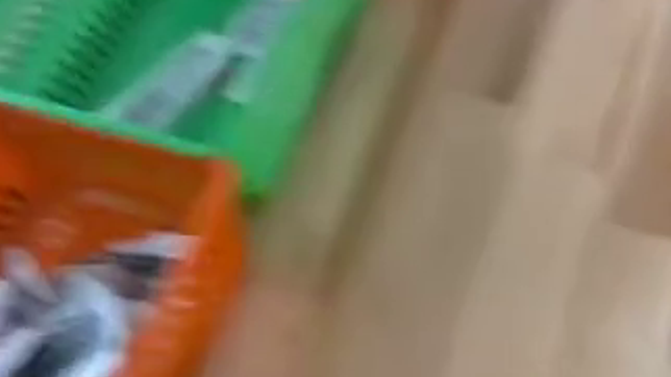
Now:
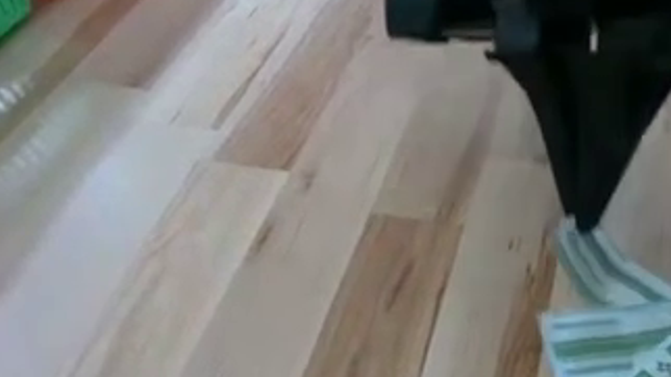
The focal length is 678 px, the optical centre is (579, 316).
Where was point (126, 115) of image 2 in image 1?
[502, 146]
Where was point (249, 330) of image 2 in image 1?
out of view
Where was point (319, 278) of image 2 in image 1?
out of view
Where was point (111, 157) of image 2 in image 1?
[500, 208]
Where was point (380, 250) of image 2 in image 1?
out of view
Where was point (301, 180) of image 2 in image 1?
out of view
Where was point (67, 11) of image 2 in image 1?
out of view
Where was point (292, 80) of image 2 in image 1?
out of view
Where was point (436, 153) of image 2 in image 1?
out of view
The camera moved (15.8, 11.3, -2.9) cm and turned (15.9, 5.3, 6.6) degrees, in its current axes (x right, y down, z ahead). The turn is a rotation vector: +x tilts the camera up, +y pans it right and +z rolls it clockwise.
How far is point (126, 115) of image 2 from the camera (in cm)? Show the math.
Same point in image 1: (502, 146)
Lens distortion: too large to triangulate
Estimated depth ~ 32.8 cm
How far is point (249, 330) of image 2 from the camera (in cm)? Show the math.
Same point in image 1: out of view, so can't triangulate
Estimated depth ~ 26.3 cm
